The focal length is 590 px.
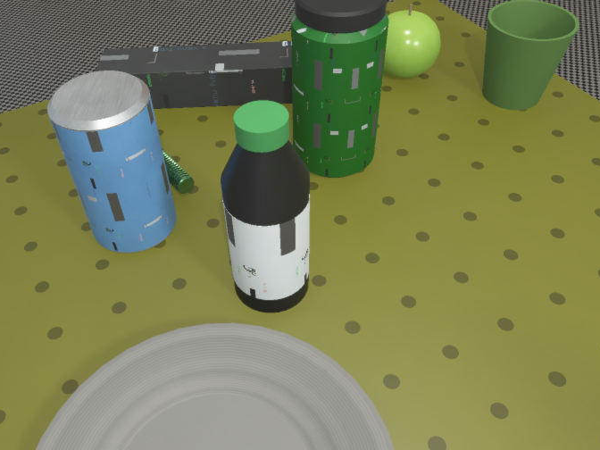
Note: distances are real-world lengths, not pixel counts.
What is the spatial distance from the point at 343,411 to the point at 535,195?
253mm

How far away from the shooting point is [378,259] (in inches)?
17.15

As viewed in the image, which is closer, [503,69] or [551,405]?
[551,405]

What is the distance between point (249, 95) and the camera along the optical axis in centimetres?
56.6

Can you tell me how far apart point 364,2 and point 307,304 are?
210 mm

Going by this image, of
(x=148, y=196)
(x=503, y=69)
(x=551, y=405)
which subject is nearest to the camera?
(x=551, y=405)

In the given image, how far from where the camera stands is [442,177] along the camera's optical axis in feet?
1.634

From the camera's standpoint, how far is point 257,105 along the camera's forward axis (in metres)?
0.323

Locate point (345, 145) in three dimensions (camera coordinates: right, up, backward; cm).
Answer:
(3.6, 6.3, -46.7)

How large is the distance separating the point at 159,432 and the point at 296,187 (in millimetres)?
163

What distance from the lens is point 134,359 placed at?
35.8 centimetres

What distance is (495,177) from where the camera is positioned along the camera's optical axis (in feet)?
1.633

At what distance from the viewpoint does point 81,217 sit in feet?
1.533

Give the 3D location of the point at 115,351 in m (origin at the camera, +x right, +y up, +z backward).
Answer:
(-0.122, -0.083, -0.380)

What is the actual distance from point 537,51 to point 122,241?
0.377 meters

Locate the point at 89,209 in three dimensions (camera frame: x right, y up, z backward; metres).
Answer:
(-0.150, 0.011, -0.410)

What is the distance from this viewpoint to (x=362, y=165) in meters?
0.492

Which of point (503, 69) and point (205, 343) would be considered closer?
point (205, 343)

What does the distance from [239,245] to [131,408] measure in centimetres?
11.6

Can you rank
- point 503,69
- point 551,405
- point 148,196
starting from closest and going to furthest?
1. point 551,405
2. point 148,196
3. point 503,69

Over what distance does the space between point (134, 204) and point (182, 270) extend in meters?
0.061

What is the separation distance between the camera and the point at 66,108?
362 millimetres
